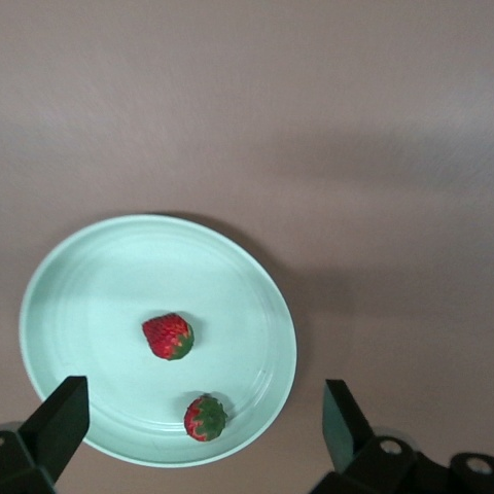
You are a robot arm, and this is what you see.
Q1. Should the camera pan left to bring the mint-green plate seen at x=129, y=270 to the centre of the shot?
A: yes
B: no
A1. A

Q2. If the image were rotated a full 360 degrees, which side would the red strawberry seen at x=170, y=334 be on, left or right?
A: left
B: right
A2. A

